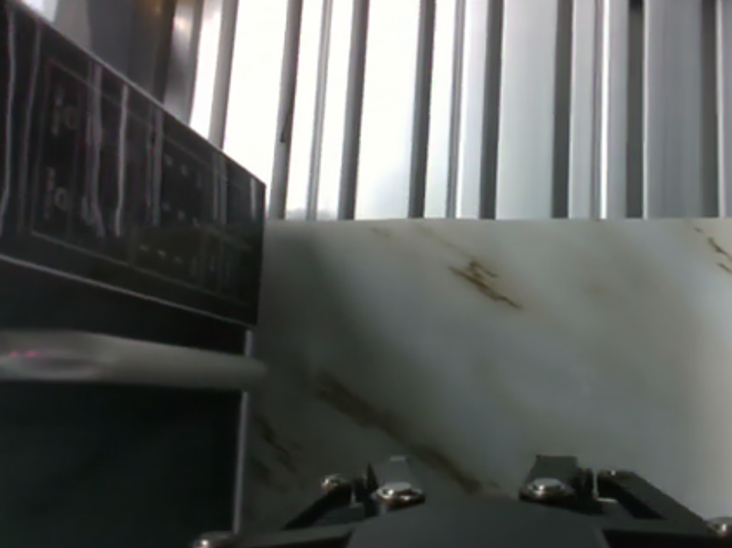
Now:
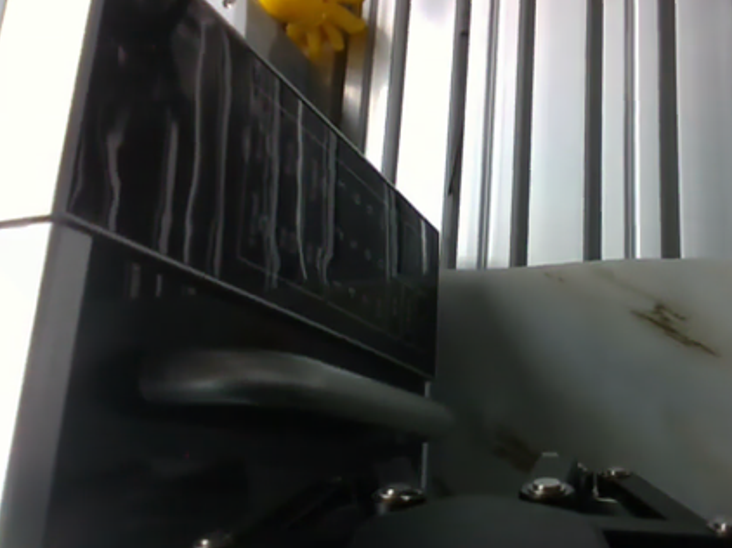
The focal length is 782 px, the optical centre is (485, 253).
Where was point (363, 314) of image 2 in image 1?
[176, 273]
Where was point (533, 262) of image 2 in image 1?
[360, 215]
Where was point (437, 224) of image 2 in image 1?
[267, 176]
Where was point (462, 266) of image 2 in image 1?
[291, 216]
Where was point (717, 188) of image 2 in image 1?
[532, 154]
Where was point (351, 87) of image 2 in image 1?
[181, 19]
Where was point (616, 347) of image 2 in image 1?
[432, 299]
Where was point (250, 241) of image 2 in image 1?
[45, 215]
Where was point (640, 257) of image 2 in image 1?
[460, 216]
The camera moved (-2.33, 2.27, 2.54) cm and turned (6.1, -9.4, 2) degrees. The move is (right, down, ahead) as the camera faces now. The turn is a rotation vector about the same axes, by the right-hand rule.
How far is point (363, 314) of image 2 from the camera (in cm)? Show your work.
Same point in image 1: (176, 273)
Lens distortion: small
With the camera's turn undone = (176, 273) rotated by (-6.1, 9.4, -2) degrees = (317, 362)
Shift in y = 362 - 314 = 48 px
Pixels from centre = 362 - 253 = 109 px
Depth = (focal length * move down - pixels from centre * move ahead) / shift = (782 * 2.27 - 109 * 2.54) / 48 = (1775.14 - 276.86) / 48 = 1498.28 / 48 = 31.2 cm
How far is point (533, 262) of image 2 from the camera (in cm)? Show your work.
Same point in image 1: (360, 215)
Lens distortion: small
With the camera's turn undone = (360, 215) rotated by (-6.1, 9.4, -2) degrees = (490, 301)
Shift in x = 490 - 533 = -43 px
Pixels from centre = 490 - 485 = 5 px
Depth = (focal length * move right - pixels from centre * move ahead) / shift = (782 * (-2.33) - 5 * 2.54) / (-43) = (-1822.06 - 12.7) / (-43) = -1834.76 / (-43) = 42.7 cm
